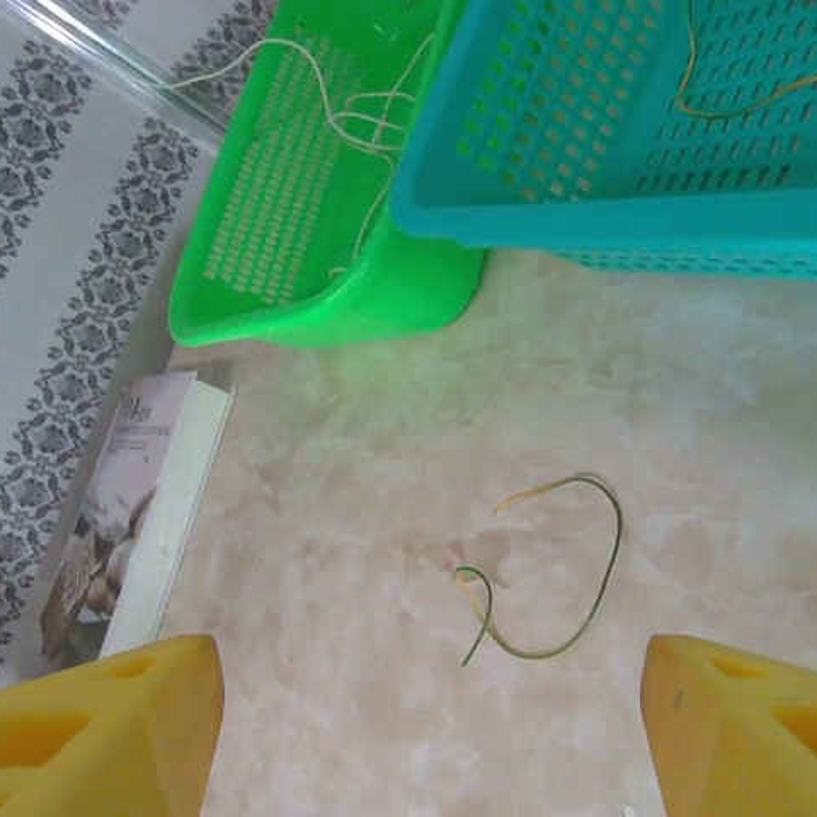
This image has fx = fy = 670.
Measured at the fingertips, my distance to the teal basket at [555, 145] is 0.297 meters.
